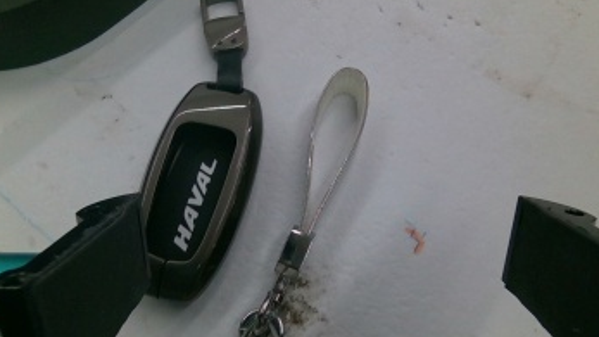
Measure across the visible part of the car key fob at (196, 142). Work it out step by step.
Physical size ≈ 3.8 cm
Endpoints: (163, 132), (256, 162)
Apparent size = √((256 − 163)² + (162 − 132)²) = 98 px
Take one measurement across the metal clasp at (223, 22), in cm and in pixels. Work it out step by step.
Physical size ≈ 1.9 cm
Endpoints: (205, 25), (244, 19)
Apparent size = √((244 − 205)² + (25 − 19)²) = 39 px
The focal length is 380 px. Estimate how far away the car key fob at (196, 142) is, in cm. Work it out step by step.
Distance from the camera = focal length × physical size ÷ apparent size = 380 × 3.8 ÷ 98 = 14.7 cm
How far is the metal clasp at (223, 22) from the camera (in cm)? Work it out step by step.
Distance from the camera = focal length × physical size ÷ apparent size = 380 × 1.9 ÷ 39 = 18.5 cm
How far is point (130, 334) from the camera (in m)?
0.137
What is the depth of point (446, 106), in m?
0.172
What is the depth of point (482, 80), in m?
0.177
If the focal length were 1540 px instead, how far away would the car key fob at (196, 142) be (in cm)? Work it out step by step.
Distance from the camera = focal length × physical size ÷ apparent size = 1540 × 3.8 ÷ 98 = 59.7 cm
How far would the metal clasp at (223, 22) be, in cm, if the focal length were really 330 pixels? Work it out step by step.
Distance from the camera = focal length × physical size ÷ apparent size = 330 × 1.9 ÷ 39 = 16.1 cm
